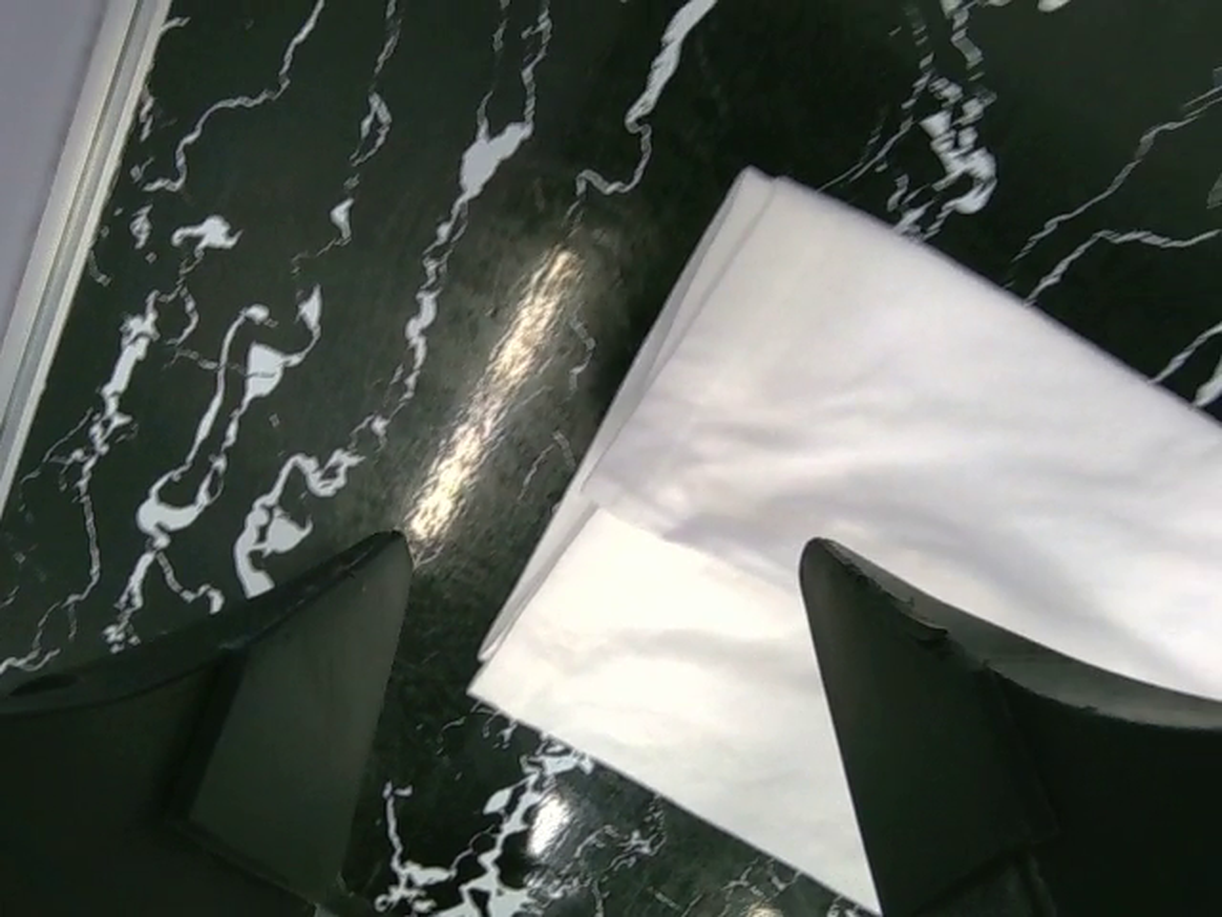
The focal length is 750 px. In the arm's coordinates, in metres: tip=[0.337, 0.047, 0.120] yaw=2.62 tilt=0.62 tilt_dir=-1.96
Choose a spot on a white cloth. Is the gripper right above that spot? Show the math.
White cloth: at (829, 383)
Spot straight below the gripper: (634, 456)
Gap right in the picture ~ 0.061 m
Gap up in the picture ~ 0.024 m
Picture right, in the arm's axes = (cos(yaw), sin(yaw)) = (cos(2.62), sin(2.62)) = (-0.867, 0.498)
Picture up, in the arm's axes = (-sin(yaw), cos(yaw)) = (-0.498, -0.867)
Move = gap right * picture right + gap up * picture up = 0.061 * (-0.867, 0.498) + 0.024 * (-0.498, -0.867) = (-0.065, 0.010) m
Target = tip + move = (0.337, 0.047) + (-0.065, 0.010) = (0.272, 0.057) m
Length of the move = sqrt((-0.065)**2 + 0.010**2) = 0.066 m
Lined up (within 0.02 m)? 0.066 >= 0.02, so no
